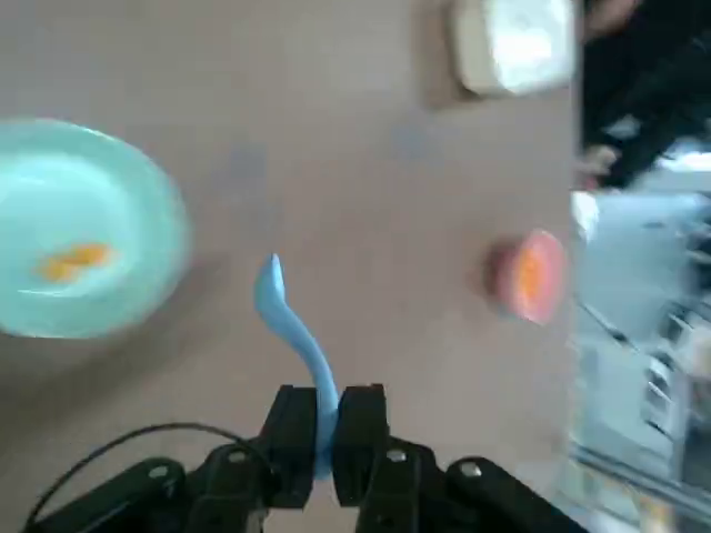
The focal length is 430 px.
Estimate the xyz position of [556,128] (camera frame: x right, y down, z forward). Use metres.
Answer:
(0.350, -0.254, 0.759)

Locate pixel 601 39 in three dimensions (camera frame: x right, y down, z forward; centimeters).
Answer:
(67.6, -64.7, 118.6)

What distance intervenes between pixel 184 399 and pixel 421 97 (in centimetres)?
40.5

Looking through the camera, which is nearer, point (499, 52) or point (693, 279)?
point (499, 52)

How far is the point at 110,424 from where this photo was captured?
1.023ft

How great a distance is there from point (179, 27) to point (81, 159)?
122 mm

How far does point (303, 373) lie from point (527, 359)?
0.527 m

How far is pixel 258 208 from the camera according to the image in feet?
1.225

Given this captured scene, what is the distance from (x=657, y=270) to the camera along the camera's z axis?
5.020 m

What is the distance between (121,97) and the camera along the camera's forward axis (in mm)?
289

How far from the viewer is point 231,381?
0.377 m

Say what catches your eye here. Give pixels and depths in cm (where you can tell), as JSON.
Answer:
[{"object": "green bowl", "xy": [78, 228], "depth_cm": 27.8}, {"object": "spoon", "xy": [291, 323]}]

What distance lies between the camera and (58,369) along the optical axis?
28.5 cm

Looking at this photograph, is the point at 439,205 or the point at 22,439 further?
the point at 439,205

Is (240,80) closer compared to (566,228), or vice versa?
(240,80)

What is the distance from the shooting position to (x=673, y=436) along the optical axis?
2507mm

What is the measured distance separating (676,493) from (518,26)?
1.166 meters

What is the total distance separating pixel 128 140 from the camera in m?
0.296
